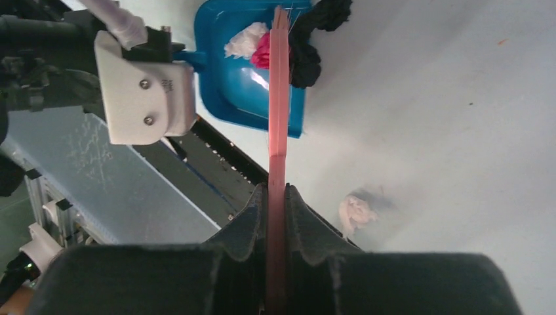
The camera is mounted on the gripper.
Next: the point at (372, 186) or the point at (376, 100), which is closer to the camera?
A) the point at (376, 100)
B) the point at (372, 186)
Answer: A
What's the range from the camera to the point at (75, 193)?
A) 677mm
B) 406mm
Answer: A
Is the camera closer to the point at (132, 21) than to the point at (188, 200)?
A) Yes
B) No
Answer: A
